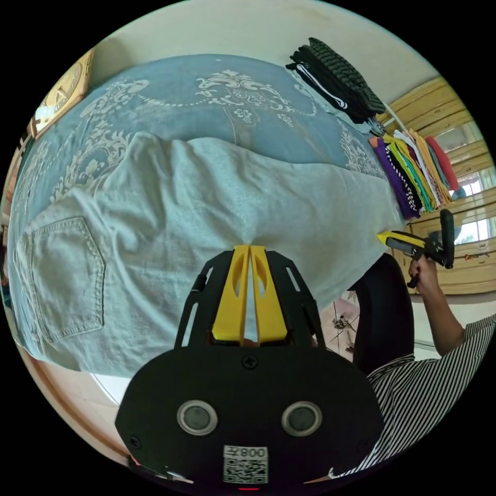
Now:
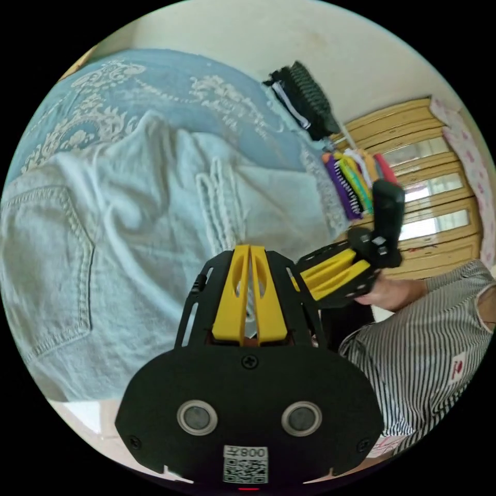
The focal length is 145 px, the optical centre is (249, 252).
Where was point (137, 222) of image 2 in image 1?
[134, 244]
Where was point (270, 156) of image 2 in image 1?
[297, 146]
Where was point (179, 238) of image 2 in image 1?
[171, 256]
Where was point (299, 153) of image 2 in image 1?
[340, 137]
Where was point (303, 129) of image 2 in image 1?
[341, 110]
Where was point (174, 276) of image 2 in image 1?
[164, 292]
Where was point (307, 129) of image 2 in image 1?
[345, 110]
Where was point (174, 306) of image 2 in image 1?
[163, 319]
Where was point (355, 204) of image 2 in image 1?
[411, 198]
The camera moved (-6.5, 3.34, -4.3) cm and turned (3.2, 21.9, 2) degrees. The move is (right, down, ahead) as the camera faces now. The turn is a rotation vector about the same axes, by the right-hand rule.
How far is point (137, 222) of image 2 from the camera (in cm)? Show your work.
Match in image 1: (134, 244)
Lens distortion: too large to triangulate
Estimated depth ≈ 12.3 cm
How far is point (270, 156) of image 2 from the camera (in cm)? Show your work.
Match in image 1: (297, 146)
Lens distortion: too large to triangulate
Estimated depth ≈ 33.5 cm
